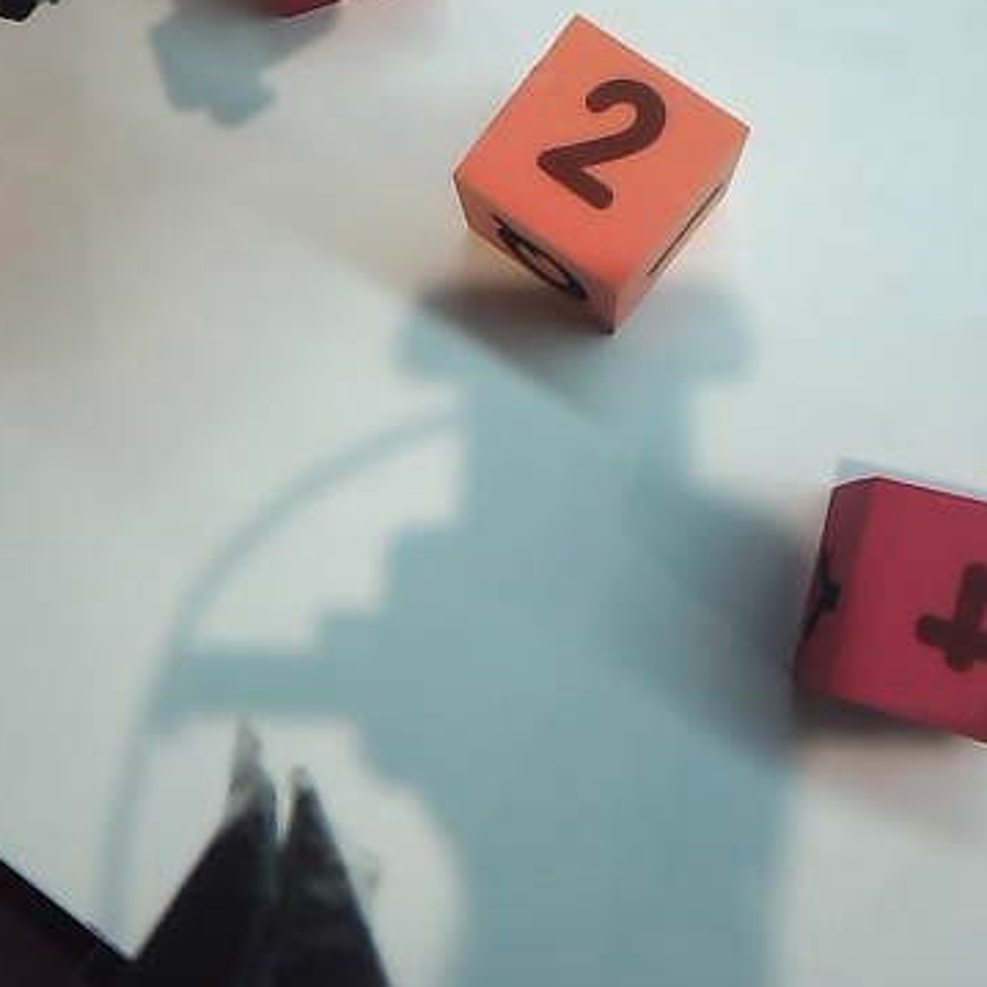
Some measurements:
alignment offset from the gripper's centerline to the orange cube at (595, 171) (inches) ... right: 2.1, then down: 1.6
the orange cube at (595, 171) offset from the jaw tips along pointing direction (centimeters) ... 21.3
